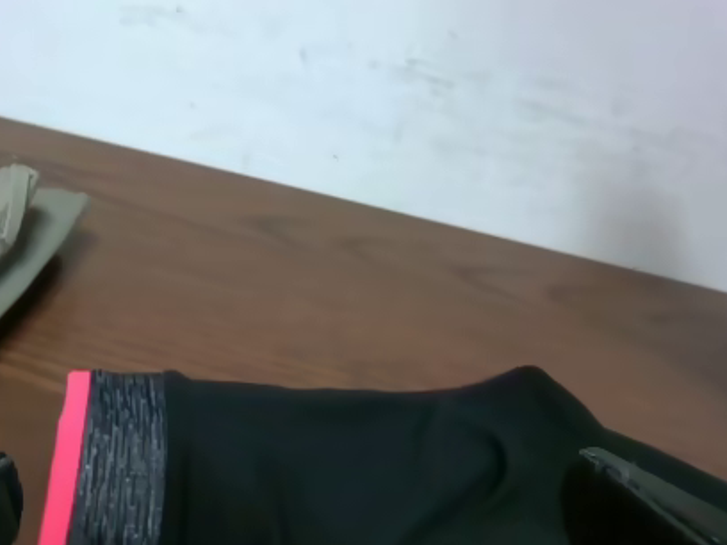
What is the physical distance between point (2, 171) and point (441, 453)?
30.0 cm

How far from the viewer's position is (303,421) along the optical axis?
1.082 ft

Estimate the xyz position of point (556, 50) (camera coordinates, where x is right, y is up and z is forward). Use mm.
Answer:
(176, 204, 556)

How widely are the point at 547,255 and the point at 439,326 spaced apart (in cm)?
23.0

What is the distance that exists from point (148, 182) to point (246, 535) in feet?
1.24

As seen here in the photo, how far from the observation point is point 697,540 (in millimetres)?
72

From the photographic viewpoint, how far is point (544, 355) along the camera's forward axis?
0.47 meters

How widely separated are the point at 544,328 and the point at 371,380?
0.639 feet

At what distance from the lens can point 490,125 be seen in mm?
587

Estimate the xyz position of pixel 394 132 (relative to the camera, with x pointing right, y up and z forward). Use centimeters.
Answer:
(2.9, 14.0, 58.8)

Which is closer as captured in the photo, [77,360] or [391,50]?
[77,360]

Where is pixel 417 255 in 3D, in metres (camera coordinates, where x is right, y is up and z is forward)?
(0.049, 0.016, 0.557)

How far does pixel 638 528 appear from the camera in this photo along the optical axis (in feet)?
0.27

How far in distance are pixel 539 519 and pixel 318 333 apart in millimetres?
179

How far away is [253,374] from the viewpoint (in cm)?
35.7

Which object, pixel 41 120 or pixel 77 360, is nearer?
pixel 77 360

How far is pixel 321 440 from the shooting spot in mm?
323

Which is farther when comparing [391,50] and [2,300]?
[391,50]

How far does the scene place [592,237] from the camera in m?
0.65

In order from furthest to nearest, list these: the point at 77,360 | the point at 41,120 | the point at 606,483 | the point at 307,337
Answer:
1. the point at 41,120
2. the point at 307,337
3. the point at 77,360
4. the point at 606,483

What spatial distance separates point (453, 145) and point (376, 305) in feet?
0.71

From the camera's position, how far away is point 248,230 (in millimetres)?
507

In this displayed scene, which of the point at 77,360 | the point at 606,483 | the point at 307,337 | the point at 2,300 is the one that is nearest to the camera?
the point at 606,483
